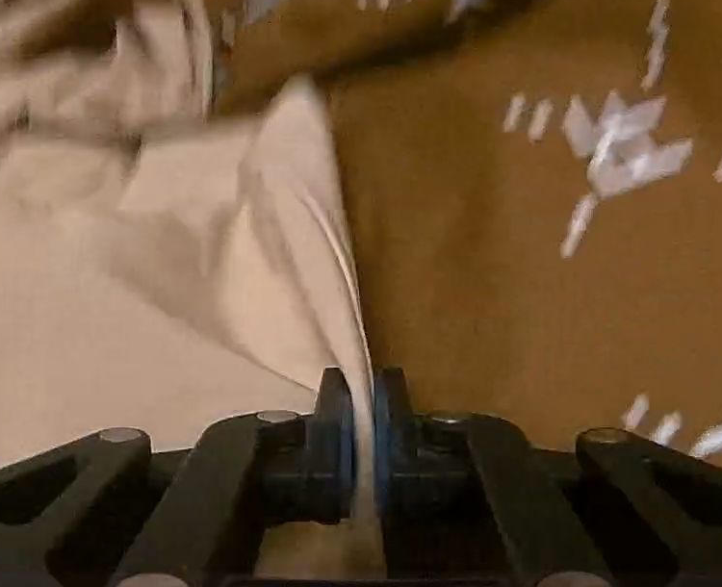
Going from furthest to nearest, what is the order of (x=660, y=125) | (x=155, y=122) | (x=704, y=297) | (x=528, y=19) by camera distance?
(x=155, y=122) > (x=528, y=19) > (x=660, y=125) > (x=704, y=297)

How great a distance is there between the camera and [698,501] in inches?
2.98

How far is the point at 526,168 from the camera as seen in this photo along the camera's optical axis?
20.6cm

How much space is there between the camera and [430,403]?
192mm

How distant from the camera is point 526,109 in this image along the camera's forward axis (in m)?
0.214

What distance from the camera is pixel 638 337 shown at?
6.75 inches

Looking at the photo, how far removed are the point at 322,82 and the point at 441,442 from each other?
0.654 feet

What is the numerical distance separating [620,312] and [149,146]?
20.5 cm

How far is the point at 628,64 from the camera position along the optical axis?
0.661 ft

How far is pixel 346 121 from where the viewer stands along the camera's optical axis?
25.6 cm

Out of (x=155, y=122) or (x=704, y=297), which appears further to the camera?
(x=155, y=122)

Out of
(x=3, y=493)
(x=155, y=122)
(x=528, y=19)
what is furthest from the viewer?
(x=155, y=122)

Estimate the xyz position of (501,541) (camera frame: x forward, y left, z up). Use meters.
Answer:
(0.070, -0.014, -0.026)

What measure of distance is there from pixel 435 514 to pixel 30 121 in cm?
28.5

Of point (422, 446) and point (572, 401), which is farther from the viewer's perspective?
point (572, 401)

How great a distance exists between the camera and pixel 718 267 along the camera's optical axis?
16.7 centimetres

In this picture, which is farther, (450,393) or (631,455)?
(450,393)

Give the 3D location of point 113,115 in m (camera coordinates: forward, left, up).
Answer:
(0.306, 0.113, 0.079)

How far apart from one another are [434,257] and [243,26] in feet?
0.552

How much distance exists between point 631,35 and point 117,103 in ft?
0.734

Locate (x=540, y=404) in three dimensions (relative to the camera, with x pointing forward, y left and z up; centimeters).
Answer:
(17.7, -4.5, -2.9)

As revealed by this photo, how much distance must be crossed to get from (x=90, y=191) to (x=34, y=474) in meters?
0.231

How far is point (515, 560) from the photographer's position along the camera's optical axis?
0.064 meters
